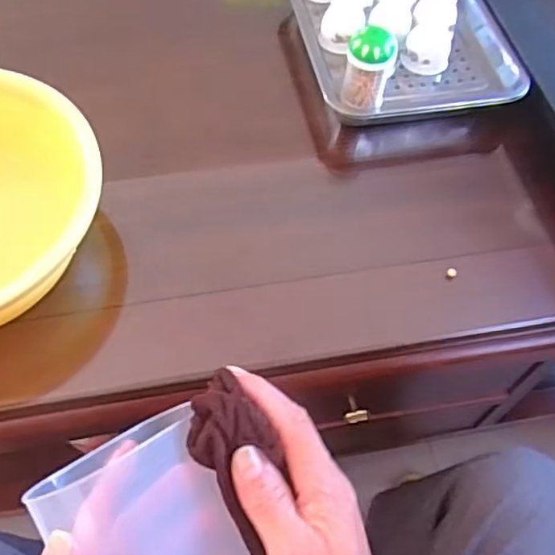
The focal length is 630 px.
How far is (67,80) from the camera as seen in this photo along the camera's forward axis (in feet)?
2.217

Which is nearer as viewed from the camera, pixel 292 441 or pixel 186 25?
pixel 292 441

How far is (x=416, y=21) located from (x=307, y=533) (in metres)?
0.634

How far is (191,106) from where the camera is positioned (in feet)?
2.421

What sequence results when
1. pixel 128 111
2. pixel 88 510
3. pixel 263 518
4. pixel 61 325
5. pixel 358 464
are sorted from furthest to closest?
pixel 358 464 → pixel 128 111 → pixel 61 325 → pixel 88 510 → pixel 263 518

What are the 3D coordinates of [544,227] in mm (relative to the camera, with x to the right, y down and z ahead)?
(305, -58, 732)

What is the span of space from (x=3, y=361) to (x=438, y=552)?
433 mm

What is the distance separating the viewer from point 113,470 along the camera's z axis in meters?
0.373

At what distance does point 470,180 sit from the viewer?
30.14 inches

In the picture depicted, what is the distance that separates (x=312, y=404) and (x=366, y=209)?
245 millimetres

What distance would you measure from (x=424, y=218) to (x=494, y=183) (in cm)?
9.0

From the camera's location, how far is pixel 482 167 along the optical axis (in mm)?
761

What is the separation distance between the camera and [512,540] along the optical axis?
1.709ft

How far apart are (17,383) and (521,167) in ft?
1.972

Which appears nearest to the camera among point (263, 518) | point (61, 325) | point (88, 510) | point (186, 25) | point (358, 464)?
point (263, 518)

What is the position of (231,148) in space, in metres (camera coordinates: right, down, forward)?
(-0.055, -0.152, 0.730)

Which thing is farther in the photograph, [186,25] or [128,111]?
[186,25]

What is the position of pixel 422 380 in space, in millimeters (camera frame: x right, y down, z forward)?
(171, 122, 755)

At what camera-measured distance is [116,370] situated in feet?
1.907

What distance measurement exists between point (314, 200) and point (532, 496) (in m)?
0.383

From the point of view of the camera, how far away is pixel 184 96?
74.2 centimetres

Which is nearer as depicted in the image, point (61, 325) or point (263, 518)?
point (263, 518)

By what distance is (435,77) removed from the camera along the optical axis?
0.733m
